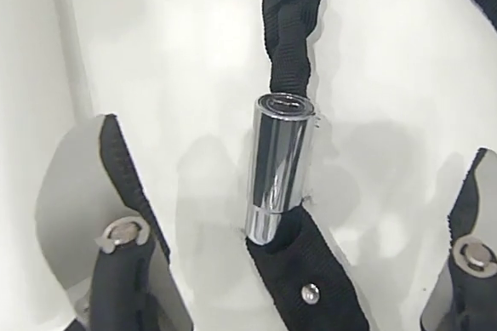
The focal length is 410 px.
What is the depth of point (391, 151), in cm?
15.6
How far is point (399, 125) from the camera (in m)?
0.158
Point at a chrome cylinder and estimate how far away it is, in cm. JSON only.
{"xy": [283, 120], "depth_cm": 11.5}
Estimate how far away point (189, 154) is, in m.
0.165
